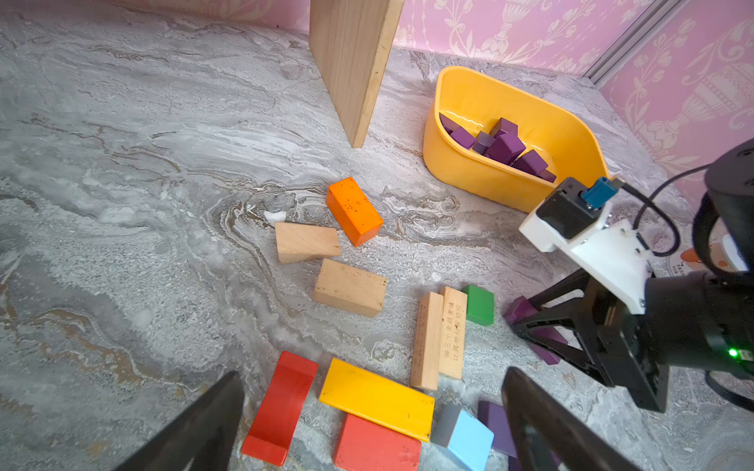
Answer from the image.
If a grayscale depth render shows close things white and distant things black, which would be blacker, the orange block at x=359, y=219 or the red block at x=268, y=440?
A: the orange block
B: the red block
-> A: the orange block
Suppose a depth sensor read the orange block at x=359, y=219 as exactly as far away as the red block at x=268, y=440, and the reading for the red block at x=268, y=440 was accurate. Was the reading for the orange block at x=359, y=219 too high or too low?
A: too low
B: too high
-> A: too low
